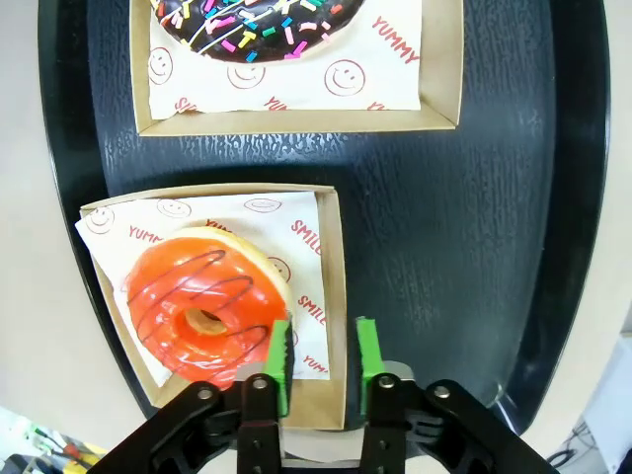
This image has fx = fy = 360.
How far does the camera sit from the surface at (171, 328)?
6.3 inches.
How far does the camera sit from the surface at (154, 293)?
6.1 inches.
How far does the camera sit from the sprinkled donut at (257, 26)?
4.3 inches.
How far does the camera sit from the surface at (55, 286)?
9.1 inches.
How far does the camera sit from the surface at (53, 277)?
8.9 inches.
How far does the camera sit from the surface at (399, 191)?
6.8 inches.
